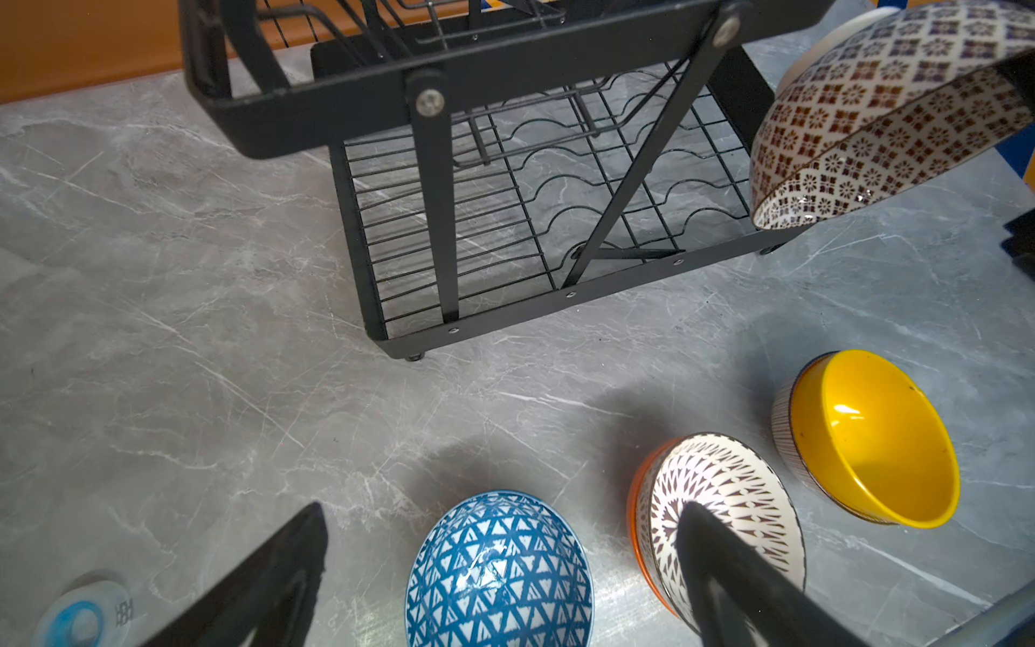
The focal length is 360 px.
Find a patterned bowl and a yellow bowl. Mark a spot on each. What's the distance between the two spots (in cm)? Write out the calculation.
Patterned bowl: pixel (501, 587), depth ≈ 26.3 cm
Yellow bowl: pixel (857, 421), depth ≈ 29.1 cm
Difference in the image plane ≈ 30.5 cm
Depth difference = 29.1 - 26.3 = 2.8 cm
Straight-line distance = √(difference in the image plane² + depth difference²) = √(30.5² + 2.8²) = 30.6 cm
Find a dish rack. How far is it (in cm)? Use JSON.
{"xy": [591, 210], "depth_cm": 36.5}
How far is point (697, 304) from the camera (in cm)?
35.3
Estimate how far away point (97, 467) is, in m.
0.28
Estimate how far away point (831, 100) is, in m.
0.16
